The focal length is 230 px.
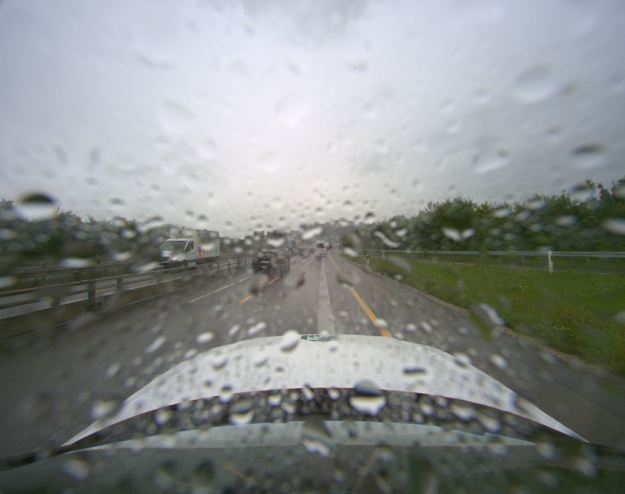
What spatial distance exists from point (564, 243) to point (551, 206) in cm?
344

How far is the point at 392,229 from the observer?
51048 mm

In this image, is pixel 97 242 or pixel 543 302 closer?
pixel 543 302

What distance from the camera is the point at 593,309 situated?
5.27 m

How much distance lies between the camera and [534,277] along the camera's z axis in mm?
9575

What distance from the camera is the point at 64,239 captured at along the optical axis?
35628 mm

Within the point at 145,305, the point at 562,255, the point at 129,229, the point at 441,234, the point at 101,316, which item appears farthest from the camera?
the point at 129,229

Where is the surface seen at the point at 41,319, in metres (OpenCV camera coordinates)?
(-5.32, 1.41, 4.51)

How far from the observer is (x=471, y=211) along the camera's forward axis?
29.4m

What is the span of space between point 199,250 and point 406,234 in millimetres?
37524

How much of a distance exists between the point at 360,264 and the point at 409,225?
30.4 meters

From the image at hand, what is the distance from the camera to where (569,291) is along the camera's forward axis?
7078 mm

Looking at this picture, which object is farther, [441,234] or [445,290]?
[441,234]

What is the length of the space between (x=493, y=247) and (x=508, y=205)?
472cm

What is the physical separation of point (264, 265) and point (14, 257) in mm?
38181

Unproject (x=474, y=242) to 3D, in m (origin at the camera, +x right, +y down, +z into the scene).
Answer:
(19.42, -0.42, 28.76)

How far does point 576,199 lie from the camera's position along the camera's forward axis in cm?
1904

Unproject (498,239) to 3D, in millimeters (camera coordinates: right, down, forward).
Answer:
(19713, -636, 25458)

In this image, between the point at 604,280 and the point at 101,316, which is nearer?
the point at 101,316

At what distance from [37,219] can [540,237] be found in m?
60.9

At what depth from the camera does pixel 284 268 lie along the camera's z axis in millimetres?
12994

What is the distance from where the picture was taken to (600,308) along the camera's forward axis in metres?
5.23

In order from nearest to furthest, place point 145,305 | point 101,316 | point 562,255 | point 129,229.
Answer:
point 101,316, point 145,305, point 562,255, point 129,229
